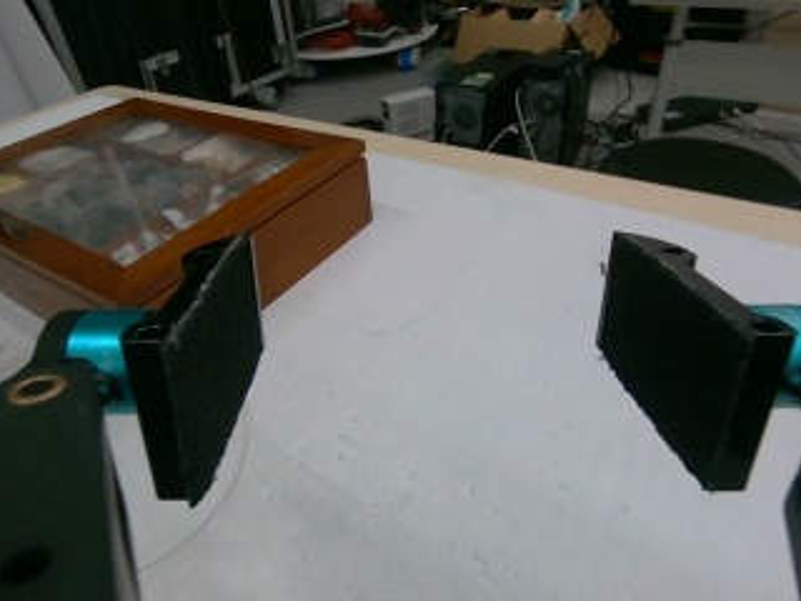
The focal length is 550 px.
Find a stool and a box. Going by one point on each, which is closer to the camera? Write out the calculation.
Stool: pixel (707, 166), depth ≈ 90.0 cm
Box: pixel (511, 26), depth ≈ 232.8 cm
Compare the depths: 90.0 < 232.8
Answer: stool
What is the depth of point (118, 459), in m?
0.256
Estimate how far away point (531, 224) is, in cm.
38.8
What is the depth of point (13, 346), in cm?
32.4
